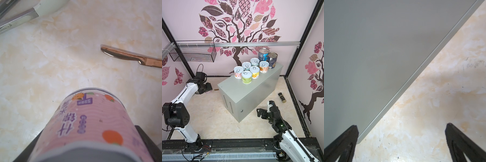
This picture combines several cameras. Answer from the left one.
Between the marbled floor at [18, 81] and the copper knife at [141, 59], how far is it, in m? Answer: About 0.279 m.
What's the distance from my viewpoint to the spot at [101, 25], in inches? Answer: About 9.1 in.
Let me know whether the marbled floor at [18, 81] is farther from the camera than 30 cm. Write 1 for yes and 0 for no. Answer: 0
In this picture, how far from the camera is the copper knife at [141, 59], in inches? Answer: About 9.4 in.
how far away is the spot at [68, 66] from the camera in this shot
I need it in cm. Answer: About 23.6 cm.
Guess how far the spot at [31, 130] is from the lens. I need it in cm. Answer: About 24.4 cm.
